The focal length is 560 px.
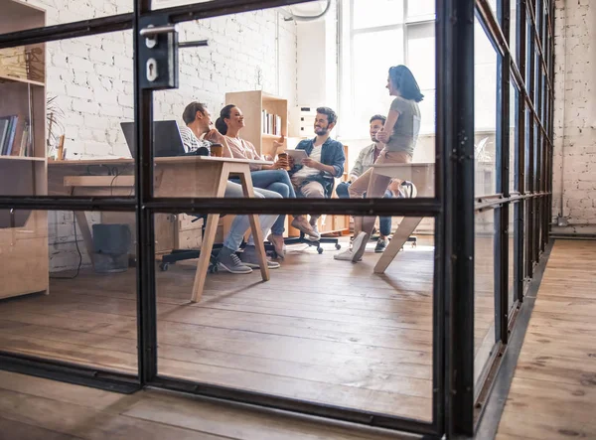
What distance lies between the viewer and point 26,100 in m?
2.77

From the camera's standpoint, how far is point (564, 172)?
6230mm

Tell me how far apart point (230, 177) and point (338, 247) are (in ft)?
6.82

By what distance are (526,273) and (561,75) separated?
168 inches

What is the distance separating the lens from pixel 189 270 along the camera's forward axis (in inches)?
144

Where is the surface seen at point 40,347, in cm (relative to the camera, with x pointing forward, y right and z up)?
(185, -85, -42)

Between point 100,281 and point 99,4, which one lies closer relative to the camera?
point 100,281

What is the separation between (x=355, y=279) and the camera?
3250 millimetres

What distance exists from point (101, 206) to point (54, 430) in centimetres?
56

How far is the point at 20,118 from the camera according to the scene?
276 cm

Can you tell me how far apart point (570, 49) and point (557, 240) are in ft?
7.10

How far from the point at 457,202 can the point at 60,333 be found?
1.58 metres

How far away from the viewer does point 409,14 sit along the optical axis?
7.23m

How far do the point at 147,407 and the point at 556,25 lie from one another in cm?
647

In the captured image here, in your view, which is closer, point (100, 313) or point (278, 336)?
point (278, 336)

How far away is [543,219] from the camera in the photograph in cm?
432

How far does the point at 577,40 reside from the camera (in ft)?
20.2

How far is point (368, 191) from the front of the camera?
3600 mm

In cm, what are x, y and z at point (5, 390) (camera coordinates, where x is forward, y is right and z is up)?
(142, -74, -43)

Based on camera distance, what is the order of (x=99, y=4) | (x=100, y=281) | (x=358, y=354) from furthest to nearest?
(x=99, y=4), (x=100, y=281), (x=358, y=354)

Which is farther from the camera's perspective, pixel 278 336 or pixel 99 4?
pixel 99 4

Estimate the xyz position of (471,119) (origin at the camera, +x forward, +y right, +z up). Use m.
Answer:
(1.09, 0.34, 0.20)

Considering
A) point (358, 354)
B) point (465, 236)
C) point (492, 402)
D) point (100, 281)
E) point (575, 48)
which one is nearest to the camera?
point (465, 236)
